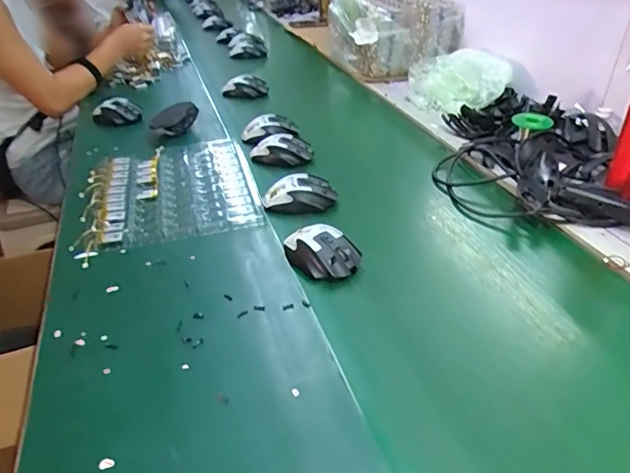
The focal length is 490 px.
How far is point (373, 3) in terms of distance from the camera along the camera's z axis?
120.4 centimetres

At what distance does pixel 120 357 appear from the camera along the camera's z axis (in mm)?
519

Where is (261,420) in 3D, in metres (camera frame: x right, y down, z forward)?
(-0.050, 0.173, 0.460)

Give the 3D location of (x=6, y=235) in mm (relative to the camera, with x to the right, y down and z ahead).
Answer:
(-814, -3, 1291)

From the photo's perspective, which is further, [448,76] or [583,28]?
[583,28]

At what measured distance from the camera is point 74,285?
0.61 metres

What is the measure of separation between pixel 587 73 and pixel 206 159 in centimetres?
98.9

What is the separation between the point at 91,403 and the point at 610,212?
0.71 meters

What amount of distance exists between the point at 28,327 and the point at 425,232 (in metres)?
1.17

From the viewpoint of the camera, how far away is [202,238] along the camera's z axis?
701 millimetres

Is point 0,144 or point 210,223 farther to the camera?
point 0,144

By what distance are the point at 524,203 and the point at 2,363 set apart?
38.94 inches

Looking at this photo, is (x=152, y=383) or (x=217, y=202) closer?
(x=152, y=383)

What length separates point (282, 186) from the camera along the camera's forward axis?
777 mm

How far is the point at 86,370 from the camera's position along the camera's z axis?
50.3 centimetres

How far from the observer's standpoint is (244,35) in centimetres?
162.3

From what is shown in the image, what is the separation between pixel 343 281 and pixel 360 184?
32.6 centimetres

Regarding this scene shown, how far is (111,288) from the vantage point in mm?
608

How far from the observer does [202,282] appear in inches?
24.32

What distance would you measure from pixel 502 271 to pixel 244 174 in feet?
1.41

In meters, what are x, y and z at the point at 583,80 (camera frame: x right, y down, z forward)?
(0.686, -0.400, 1.250)

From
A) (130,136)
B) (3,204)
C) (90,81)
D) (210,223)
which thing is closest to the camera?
(210,223)

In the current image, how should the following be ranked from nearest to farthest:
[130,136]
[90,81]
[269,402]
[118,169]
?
[269,402] → [118,169] → [130,136] → [90,81]
